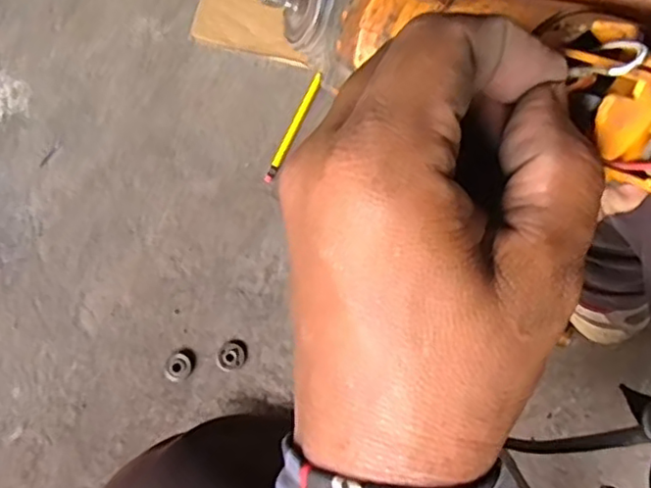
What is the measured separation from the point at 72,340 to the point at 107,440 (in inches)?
4.50

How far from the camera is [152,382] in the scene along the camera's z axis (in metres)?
0.683

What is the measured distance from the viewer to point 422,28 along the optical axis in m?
0.156

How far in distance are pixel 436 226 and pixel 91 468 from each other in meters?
0.629

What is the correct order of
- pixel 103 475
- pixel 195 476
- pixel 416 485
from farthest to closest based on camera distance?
1. pixel 103 475
2. pixel 195 476
3. pixel 416 485

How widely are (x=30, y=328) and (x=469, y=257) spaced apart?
65.9cm

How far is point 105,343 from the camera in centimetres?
69.4

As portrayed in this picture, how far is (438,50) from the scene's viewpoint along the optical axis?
0.151 metres

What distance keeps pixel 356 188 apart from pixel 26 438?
652 mm

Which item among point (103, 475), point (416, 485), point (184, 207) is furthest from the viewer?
point (184, 207)

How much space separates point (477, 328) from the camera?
143 mm

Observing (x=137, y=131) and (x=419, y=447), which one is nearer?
(x=419, y=447)

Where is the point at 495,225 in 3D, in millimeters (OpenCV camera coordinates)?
(42, -4, 156)

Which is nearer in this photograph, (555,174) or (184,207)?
(555,174)

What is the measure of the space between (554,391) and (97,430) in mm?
487

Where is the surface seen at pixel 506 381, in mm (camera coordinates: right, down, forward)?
(42, 32, 148)

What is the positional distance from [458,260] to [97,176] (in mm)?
666

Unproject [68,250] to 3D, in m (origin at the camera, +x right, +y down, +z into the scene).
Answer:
(-0.289, 0.007, 0.717)

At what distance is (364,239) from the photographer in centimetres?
14.2

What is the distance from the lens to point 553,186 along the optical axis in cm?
15.6

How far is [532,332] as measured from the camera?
0.487 feet

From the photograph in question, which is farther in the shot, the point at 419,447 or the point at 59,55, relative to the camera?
the point at 59,55

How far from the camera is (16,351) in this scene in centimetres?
69.1
